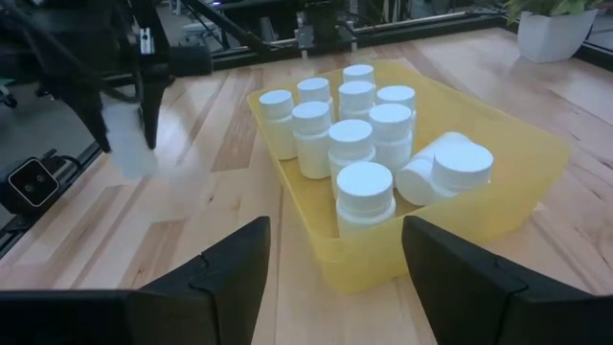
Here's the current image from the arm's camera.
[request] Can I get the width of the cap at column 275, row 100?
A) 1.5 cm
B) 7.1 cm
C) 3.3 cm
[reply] C) 3.3 cm
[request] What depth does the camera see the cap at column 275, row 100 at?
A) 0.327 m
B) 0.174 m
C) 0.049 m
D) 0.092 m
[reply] A) 0.327 m
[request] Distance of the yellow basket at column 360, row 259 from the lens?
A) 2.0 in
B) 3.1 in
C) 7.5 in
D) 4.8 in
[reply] C) 7.5 in
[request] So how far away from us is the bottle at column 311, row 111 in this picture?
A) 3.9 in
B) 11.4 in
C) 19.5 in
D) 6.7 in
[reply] B) 11.4 in
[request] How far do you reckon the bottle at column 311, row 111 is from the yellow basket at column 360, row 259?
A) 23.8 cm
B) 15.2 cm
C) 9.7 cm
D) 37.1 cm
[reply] B) 15.2 cm
